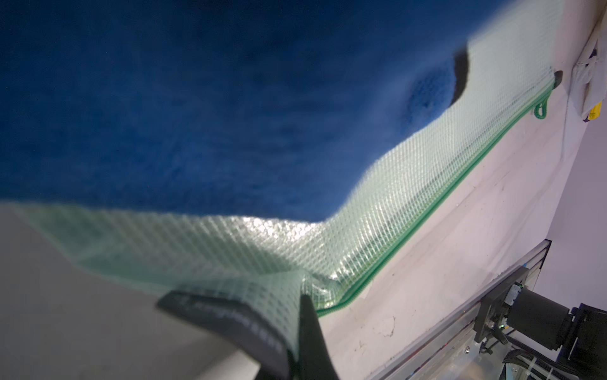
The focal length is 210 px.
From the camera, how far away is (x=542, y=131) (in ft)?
0.828

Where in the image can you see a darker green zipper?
(444, 198)

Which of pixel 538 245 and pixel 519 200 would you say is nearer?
pixel 519 200

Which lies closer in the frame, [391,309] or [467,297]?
[391,309]

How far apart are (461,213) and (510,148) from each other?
0.301 feet

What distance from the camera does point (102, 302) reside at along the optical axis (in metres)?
0.061

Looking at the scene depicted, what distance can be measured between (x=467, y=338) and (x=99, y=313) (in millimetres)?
413

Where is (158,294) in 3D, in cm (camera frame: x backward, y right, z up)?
(-6.8, -4.6, -3.2)

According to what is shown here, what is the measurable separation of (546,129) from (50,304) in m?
0.434

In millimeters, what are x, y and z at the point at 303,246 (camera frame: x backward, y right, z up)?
(-94, 1, -24)

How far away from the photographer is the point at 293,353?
6.5 cm

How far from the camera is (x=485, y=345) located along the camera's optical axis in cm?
35.7

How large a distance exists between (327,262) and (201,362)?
2.49 inches

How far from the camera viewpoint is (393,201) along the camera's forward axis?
0.114 metres

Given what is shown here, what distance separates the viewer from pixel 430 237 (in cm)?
15.8

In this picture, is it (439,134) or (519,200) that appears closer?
(439,134)

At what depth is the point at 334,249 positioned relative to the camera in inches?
4.11

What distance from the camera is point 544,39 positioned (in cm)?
16.3
